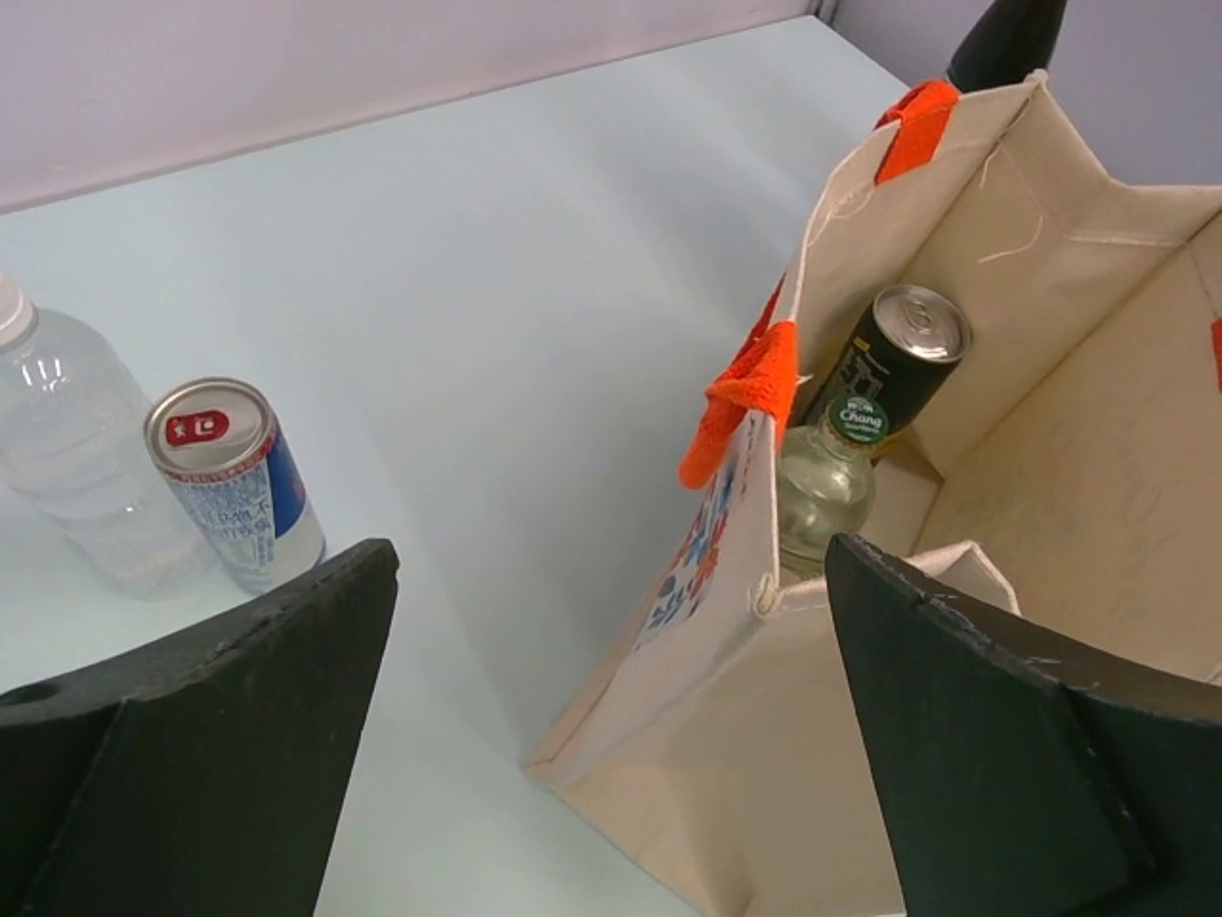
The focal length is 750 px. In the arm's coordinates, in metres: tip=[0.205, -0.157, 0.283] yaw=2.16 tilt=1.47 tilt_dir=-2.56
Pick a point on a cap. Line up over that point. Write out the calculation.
Cap: at (14, 304)
Going straight down, the gripper lands at: (547, 800)
Gap right in the picture ≈ -0.205 m
Gap up in the picture ≈ 0.125 m
Picture right, in the arm's axes = (cos(yaw), sin(yaw)) = (cos(2.16), sin(2.16)) = (-0.556, 0.831)
Picture up, in the arm's axes = (-sin(yaw), cos(yaw)) = (-0.831, -0.556)
Move = gap right × picture right + gap up × picture up = -0.205 × (-0.556, 0.831) + 0.125 × (-0.831, -0.556) = (0.010, -0.240) m
Goal = tip + move = (0.205, -0.157) + (0.010, -0.240) = (0.215, -0.397) m
Length of the move = √(0.010² + (-0.240)²) = 0.240 m
Lined up before the move (within 0.02 m)? 0.240 ≥ 0.02, so no
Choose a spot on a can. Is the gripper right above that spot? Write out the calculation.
Can: at (214, 438)
Going straight down, the gripper lands at: (547, 800)
Gap right in the picture ≈ -0.153 m
Gap up in the picture ≈ 0.117 m
Picture right, in the arm's axes = (cos(yaw), sin(yaw)) = (cos(2.16), sin(2.16)) = (-0.556, 0.831)
Picture up, in the arm's axes = (-sin(yaw), cos(yaw)) = (-0.831, -0.556)
Move = gap right × picture right + gap up × picture up = -0.153 × (-0.556, 0.831) + 0.117 × (-0.831, -0.556) = (-0.012, -0.192) m
Goal = tip + move = (0.205, -0.157) + (-0.012, -0.192) = (0.193, -0.349) m
Length of the move = √((-0.012)² + (-0.192)²) = 0.192 m
Lined up (within 0.02 m)? 0.192 ≥ 0.02, so no
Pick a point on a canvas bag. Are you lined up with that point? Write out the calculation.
Canvas bag: at (1066, 449)
Going straight down, the gripper lands at: (547, 800)
Gap right in the picture ≈ 0.247 m
Gap up in the picture ≈ 0.144 m
Picture right, in the arm's axes = (cos(yaw), sin(yaw)) = (cos(2.16), sin(2.16)) = (-0.556, 0.831)
Picture up, in the arm's axes = (-sin(yaw), cos(yaw)) = (-0.831, -0.556)
Move = gap right × picture right + gap up × picture up = 0.247 × (-0.556, 0.831) + 0.144 × (-0.831, -0.556) = (-0.257, 0.125) m
Goal = tip + move = (0.205, -0.157) + (-0.257, 0.125) = (-0.052, -0.032) m
Length of the move = √((-0.257)² + 0.125²) = 0.286 m
Lined up (within 0.02 m)? 0.286 ≥ 0.02, so no
